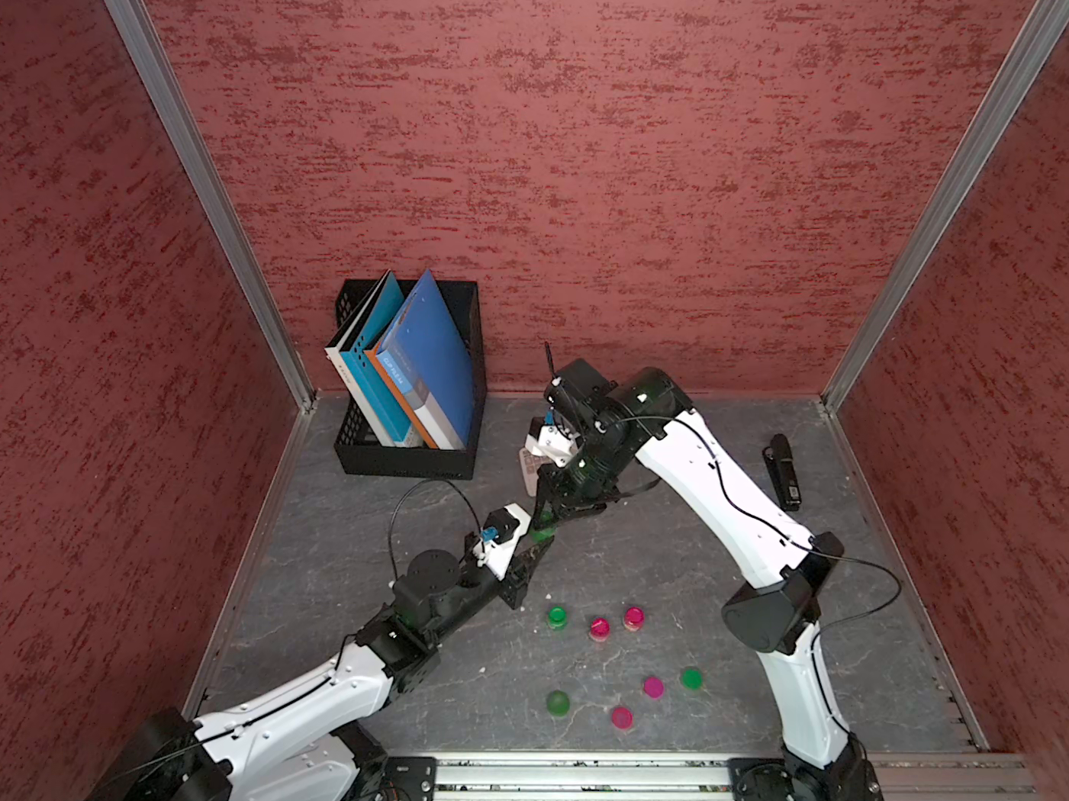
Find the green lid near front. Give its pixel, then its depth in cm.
(558, 702), 82.6 cm
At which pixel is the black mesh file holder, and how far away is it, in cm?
(360, 450), 109.7 cm
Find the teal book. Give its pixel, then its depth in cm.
(358, 361), 88.8 cm
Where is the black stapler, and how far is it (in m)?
(778, 455), 1.101 m
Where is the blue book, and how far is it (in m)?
(423, 349), 0.924 m
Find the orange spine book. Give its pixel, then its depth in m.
(428, 441), 1.020 m
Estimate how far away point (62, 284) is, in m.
0.641
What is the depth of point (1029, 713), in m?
0.767
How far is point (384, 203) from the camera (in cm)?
93.0
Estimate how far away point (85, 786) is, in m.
0.678
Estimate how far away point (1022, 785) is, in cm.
76.9
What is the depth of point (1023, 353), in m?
0.776
